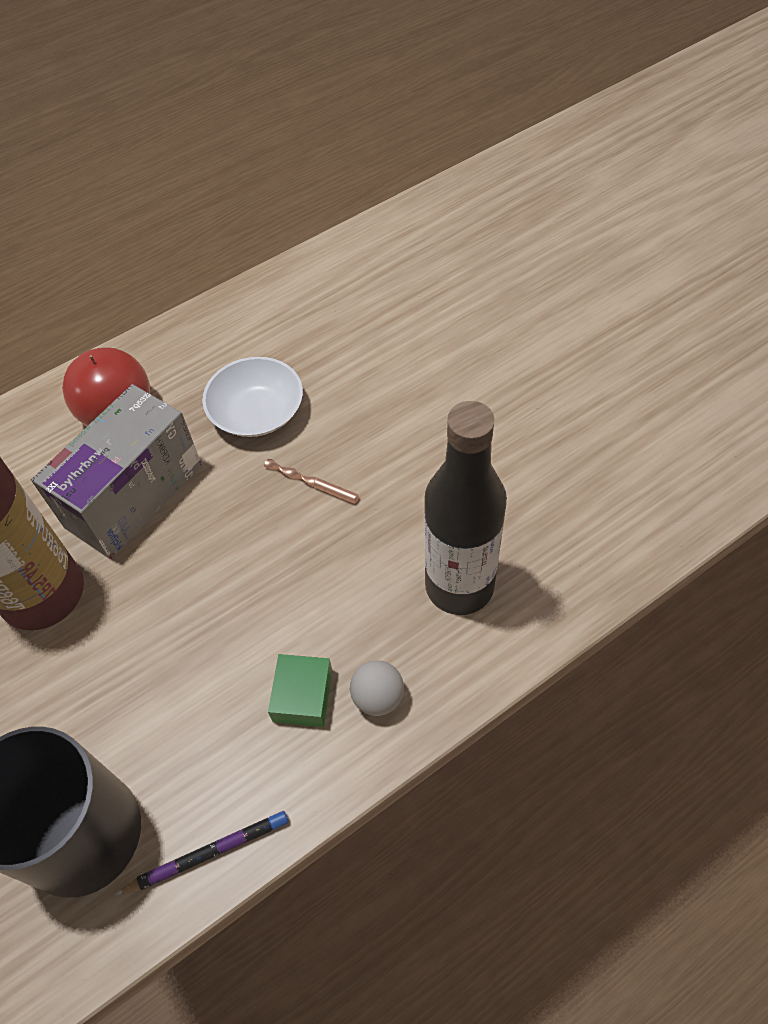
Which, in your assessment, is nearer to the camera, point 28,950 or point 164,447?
point 28,950

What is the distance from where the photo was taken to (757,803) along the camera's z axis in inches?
54.76

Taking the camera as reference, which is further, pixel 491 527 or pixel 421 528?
pixel 421 528

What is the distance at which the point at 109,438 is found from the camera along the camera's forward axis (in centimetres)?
75.3

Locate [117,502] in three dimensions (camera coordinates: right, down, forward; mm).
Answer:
(-229, -8, 750)

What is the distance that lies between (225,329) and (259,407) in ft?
0.391

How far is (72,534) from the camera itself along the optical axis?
2.622 feet

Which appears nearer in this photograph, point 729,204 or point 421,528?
point 421,528

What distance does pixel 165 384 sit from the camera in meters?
0.890

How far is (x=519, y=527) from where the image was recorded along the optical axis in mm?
783

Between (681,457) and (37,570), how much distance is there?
575mm

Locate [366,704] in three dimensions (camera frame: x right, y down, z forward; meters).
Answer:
(-0.013, 0.148, 0.669)

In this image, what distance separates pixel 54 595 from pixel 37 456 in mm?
184

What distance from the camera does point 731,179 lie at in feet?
3.340

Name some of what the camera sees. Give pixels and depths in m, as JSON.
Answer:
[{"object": "box", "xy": [119, 470], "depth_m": 0.735}, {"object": "bowl", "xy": [252, 396], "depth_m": 0.871}]

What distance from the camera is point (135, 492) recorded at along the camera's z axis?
2.509 ft

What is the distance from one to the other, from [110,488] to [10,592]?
0.375 feet

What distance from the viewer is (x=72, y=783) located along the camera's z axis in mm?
675
